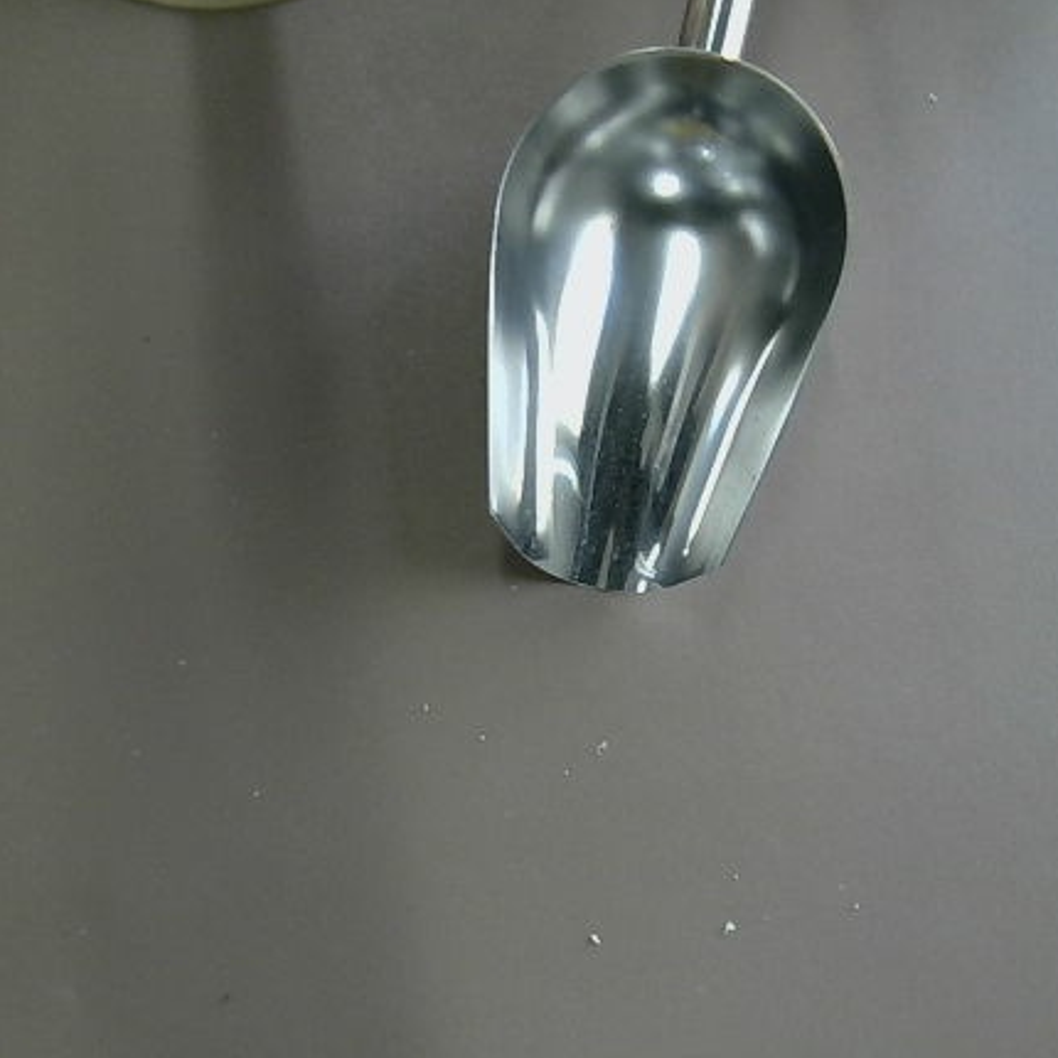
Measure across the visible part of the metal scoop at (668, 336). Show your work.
Physical span ≈ 14.6 cm
Edges: (668, 47), (668, 584)
Span in pixels = 584 - 47 = 537 px
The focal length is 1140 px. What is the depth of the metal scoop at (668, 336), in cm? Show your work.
Distance from the camera = focal length × physical span / span in pixels = 1140 × 14.6 / 537 = 31.0 cm
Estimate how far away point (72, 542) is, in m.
0.334
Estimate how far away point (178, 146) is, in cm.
34.7
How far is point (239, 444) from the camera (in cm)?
33.9
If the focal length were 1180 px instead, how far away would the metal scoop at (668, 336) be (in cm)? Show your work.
Distance from the camera = focal length × physical span / span in pixels = 1180 × 14.6 / 537 = 32.1 cm
